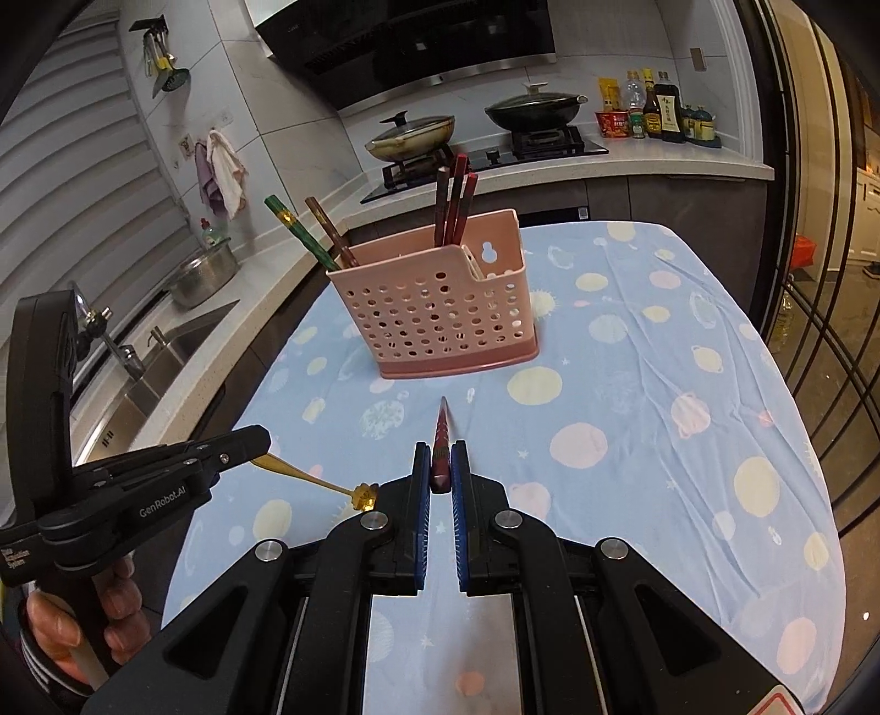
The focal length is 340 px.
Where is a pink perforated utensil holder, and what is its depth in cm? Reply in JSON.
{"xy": [426, 319], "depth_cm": 32.7}
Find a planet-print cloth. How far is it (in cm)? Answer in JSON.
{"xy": [652, 425], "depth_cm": 25.0}
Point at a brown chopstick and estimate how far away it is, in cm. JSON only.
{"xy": [472, 177], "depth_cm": 21.2}
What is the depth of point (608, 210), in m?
0.761
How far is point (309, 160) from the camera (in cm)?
94.5
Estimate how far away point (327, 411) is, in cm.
38.5
